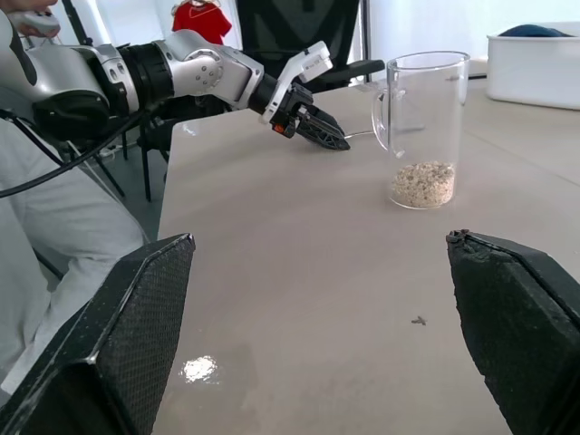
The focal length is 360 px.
Input: Work out how far the little oatmeal at pixel (423, 184) is from the camera's viewpoint. (Unit: centimetres) Roughly is fine. Reply in plain English.
Output: Estimated at 31 centimeters.
Input: Estimate depth: the point at (113, 299). (Unit: centimetres) Roughly is fine. Reply in plain English.
Output: Around 6 centimeters.
Input: For this image, determine the depth of the point at (139, 261). (Unit: centimetres) Roughly is fine. Reply in plain English.
Output: It's about 7 centimeters away.
Input: Need depth of the point at (105, 363) from the camera. (Unit: centimetres) Roughly is fine. Reply in plain English.
Output: 6 centimeters, roughly.
Input: farther from camera: the point at (57, 85) or the point at (124, 264)? Reply in plain English.
Output: The more distant is the point at (57, 85).
Input: Which one is less deep in the scene, the point at (208, 47) or the point at (29, 111)? Reply in plain English.
Output: The closer one is the point at (29, 111).
